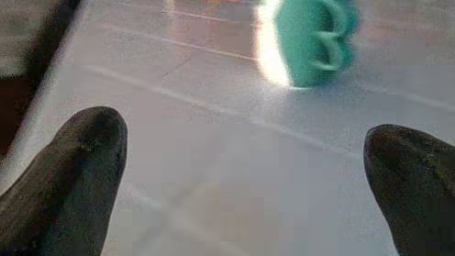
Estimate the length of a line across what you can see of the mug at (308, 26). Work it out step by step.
True span: about 8.2 cm
Edges: (257, 26), (357, 26)
Apparent span = 357 - 257 = 100 px
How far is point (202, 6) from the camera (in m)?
0.594
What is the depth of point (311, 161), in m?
0.233
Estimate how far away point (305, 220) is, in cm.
19.0
